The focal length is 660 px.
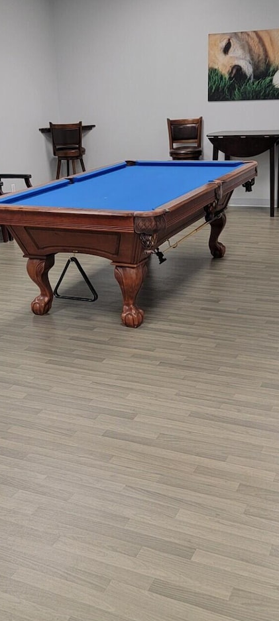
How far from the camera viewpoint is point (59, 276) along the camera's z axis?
5482 mm

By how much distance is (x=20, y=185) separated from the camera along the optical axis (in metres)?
8.13

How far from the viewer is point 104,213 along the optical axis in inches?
150

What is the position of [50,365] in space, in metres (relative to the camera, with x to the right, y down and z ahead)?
(-0.51, 0.31, 3.73)

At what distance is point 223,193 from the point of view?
196 inches

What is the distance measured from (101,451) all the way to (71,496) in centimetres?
33

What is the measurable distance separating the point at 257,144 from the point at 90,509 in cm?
570

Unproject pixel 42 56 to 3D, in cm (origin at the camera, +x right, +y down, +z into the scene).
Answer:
(-127, -332, 838)

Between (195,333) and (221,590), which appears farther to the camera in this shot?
(195,333)

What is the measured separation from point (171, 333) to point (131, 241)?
0.63m

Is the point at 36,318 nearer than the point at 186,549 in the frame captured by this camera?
No

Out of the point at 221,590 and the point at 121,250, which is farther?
the point at 121,250

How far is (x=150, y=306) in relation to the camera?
15.2ft

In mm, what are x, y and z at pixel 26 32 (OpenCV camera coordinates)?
(-1405, -3466, 8004)

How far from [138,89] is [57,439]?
253 inches

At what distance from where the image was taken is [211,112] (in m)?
8.07

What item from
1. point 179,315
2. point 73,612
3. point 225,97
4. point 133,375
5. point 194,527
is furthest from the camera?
point 225,97

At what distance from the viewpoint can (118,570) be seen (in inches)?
84.5

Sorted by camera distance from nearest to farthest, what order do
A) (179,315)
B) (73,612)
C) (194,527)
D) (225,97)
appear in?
1. (73,612)
2. (194,527)
3. (179,315)
4. (225,97)

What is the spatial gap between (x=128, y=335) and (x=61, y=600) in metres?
2.23

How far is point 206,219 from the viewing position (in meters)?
5.04

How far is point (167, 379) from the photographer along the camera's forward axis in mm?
3499

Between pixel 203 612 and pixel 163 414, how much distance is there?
1219 mm
